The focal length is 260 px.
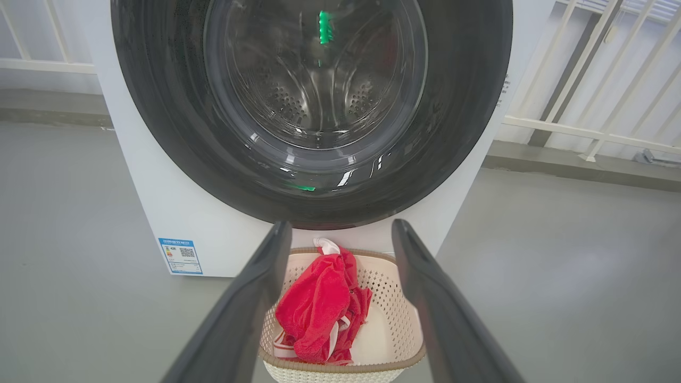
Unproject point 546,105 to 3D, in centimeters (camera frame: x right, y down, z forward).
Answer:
(110.1, -43.2, 136.0)

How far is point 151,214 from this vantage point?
18.58 inches

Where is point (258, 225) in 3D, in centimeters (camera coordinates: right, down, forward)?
(-16.0, 7.7, 50.0)

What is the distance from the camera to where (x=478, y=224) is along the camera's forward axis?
91.1 centimetres

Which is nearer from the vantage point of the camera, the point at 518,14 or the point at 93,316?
the point at 518,14

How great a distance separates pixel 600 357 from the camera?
1.803ft

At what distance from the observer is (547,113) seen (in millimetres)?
1383

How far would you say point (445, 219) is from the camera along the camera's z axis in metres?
0.516

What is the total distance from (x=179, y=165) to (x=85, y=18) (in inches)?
8.30

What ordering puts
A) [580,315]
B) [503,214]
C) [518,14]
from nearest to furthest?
[518,14] < [580,315] < [503,214]

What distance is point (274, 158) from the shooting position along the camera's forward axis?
1.407ft

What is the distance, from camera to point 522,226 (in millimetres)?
934

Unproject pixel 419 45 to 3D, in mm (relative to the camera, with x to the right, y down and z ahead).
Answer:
(102, -183, 335)

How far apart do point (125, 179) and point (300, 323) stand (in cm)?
81.7

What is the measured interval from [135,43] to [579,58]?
1765 mm

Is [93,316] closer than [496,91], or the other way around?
[496,91]

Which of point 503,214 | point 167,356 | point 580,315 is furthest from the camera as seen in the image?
point 503,214

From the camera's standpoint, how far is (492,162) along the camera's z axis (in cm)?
132.3

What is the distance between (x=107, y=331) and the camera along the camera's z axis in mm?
472

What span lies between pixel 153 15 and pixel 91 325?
0.574 m

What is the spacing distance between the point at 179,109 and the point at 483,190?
1.138 m

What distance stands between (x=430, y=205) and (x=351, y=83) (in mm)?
267
